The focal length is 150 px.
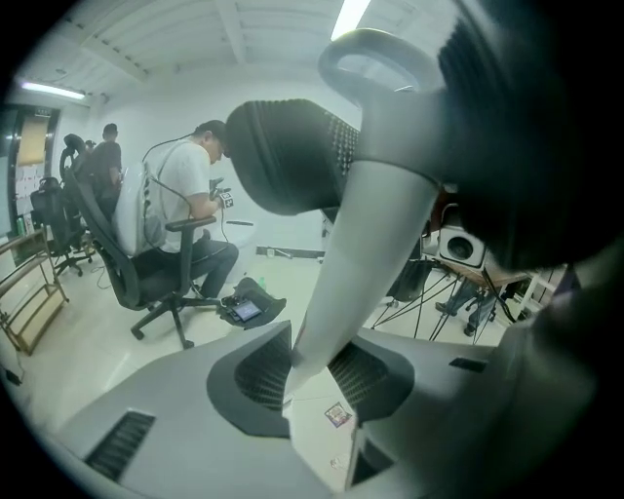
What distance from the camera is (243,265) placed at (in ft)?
4.412

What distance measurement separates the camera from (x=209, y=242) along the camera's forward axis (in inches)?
33.06

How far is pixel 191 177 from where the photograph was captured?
545 mm

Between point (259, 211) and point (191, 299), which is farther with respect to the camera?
point (259, 211)

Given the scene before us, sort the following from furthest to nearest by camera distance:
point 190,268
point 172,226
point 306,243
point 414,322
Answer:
point 306,243 > point 414,322 > point 190,268 > point 172,226

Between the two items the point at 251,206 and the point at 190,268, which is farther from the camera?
the point at 251,206

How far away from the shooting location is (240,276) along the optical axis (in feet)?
4.441

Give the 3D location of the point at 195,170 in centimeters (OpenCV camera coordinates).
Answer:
(-52.4, -34.8, 54.7)

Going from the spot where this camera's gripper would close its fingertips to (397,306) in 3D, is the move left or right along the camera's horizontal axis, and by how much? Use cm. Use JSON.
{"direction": "right", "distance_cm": 87.9}

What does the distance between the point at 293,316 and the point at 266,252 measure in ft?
3.633

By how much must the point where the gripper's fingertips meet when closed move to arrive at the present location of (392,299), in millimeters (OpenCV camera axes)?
(852, 512, 1206)

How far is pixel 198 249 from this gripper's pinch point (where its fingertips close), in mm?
919

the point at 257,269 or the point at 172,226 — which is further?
the point at 257,269

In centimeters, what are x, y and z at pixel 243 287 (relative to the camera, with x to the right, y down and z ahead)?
(-35.6, 24.4, 76.0)

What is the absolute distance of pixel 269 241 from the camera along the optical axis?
6.614ft

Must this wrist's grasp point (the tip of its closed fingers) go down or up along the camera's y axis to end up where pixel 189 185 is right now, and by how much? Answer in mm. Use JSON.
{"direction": "up", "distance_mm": 326}

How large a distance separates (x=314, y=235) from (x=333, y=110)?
178.0cm

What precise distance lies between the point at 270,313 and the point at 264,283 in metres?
0.495

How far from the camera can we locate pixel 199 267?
0.740m

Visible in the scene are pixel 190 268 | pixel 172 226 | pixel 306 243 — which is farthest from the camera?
pixel 306 243

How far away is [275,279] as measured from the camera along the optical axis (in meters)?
1.545

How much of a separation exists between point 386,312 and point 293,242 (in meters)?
1.431

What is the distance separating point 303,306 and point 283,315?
0.207 meters

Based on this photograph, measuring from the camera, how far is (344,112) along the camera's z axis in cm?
158.8

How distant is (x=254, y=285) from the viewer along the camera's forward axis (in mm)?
812

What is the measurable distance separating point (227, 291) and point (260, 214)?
1.071m

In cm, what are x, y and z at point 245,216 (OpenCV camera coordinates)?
(-83.1, -36.5, 186.0)
